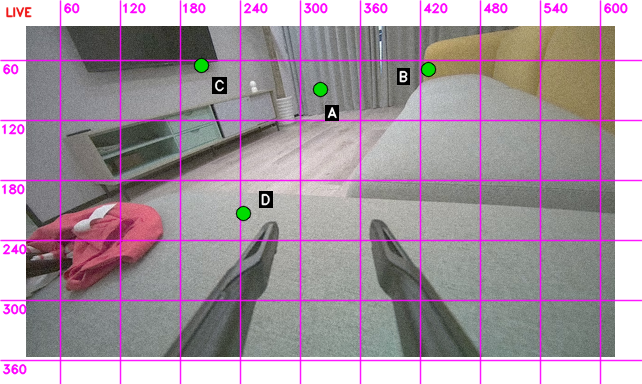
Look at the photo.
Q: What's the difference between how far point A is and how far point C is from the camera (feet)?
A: Approximately 3.8 feet.
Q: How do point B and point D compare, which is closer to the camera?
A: Point D, by the look of it.
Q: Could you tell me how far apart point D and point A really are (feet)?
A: Somewhere around 11.8 feet.
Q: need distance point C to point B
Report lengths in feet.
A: Looks like 7.4 feet.
